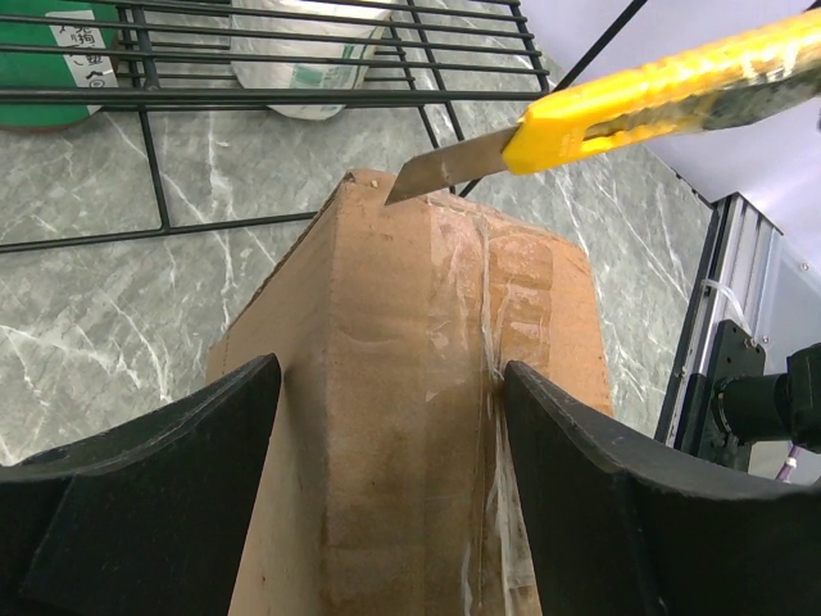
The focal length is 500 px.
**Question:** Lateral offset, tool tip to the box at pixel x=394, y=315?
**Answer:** Right: 2 mm

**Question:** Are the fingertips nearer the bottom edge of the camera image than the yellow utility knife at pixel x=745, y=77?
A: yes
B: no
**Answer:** A

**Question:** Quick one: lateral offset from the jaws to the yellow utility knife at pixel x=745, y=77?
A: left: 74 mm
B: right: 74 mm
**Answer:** B

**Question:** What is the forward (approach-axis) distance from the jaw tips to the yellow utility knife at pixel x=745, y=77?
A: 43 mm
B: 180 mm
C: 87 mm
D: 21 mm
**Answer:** D

